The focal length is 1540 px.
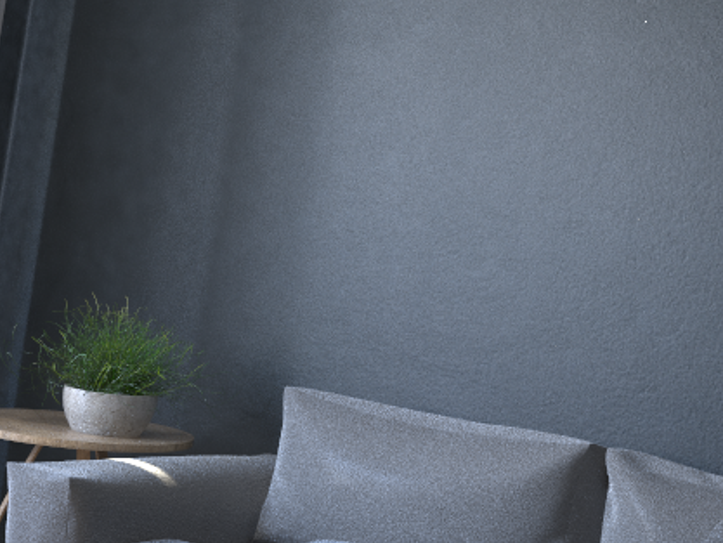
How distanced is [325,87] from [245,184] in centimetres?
37

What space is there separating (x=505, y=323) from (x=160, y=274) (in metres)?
1.15

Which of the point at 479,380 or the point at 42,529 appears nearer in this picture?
the point at 42,529

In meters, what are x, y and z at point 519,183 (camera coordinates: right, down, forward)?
(0.40, -0.22, 3.85)

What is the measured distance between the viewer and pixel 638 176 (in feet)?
12.0

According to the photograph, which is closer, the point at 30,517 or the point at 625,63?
the point at 30,517

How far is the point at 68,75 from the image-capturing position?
477cm

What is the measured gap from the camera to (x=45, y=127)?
189 inches

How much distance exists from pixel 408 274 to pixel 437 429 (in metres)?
0.55

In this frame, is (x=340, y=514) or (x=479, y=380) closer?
(x=340, y=514)

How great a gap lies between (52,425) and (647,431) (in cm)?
152

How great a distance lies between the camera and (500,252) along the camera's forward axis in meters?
3.86

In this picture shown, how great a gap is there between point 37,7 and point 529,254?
76.2 inches

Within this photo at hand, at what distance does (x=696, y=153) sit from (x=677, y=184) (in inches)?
3.4

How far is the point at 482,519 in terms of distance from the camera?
3398 mm

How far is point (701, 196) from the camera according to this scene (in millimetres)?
3565

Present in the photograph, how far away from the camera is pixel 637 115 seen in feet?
12.1

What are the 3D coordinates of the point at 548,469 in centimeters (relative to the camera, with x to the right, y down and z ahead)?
(41, 43, 337)

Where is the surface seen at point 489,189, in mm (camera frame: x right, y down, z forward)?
(326, -207, 3895)

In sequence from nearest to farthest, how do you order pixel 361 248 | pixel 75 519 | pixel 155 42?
pixel 75 519, pixel 361 248, pixel 155 42

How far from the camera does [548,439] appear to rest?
344 centimetres

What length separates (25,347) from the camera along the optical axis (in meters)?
4.78

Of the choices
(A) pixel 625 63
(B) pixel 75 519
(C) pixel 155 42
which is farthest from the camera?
(C) pixel 155 42
